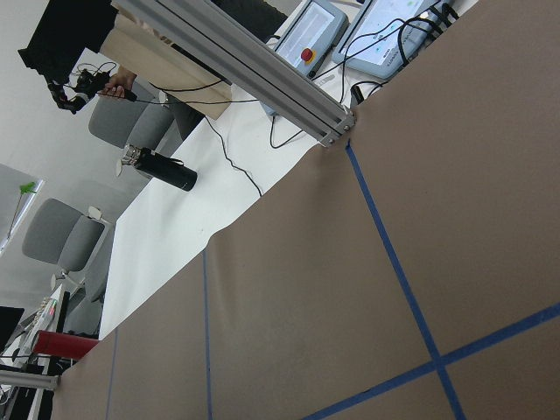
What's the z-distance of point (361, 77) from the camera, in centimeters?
around 83.3cm
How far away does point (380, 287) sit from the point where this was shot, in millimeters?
around 498mm
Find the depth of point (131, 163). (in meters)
around 1.201m
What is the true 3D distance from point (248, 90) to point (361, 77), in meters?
around 0.360m
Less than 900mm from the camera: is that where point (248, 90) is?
yes
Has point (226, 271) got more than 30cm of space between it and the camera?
yes
